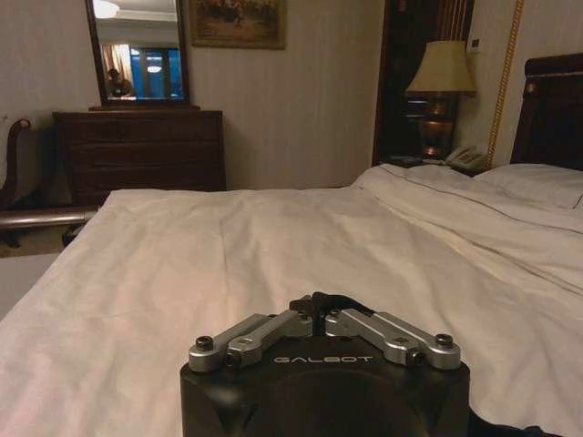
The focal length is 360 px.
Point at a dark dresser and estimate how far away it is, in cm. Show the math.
Pixel: (137, 150)
Opposite edges: (61, 159), (223, 151)
Size in pixels = √((223 - 61)² + (159 - 151)²) = 162 px
Physical size ≈ 111.8 cm
Distance from the camera = focal length · physical size / size in pixels = 360 · 111.8 / 162 = 248.4 cm
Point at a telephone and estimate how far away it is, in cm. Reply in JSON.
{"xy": [465, 160], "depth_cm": 206.1}
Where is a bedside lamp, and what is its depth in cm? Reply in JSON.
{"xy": [442, 72], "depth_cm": 211.9}
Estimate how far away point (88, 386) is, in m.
0.48
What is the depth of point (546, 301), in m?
0.73
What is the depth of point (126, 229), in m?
1.04
